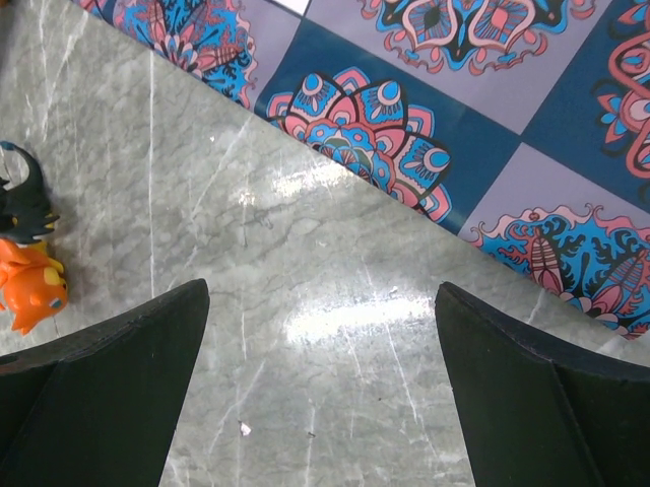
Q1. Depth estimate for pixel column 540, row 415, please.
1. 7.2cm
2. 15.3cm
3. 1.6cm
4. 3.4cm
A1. 1

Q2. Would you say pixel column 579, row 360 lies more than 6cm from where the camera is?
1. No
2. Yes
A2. 2

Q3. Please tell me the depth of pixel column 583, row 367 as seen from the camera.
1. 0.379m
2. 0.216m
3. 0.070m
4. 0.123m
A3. 3

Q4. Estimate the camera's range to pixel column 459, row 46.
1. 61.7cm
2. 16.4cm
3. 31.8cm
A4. 2

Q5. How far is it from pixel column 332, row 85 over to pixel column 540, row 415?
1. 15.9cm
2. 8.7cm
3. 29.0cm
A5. 1

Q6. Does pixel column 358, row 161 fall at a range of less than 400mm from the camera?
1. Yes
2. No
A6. 1

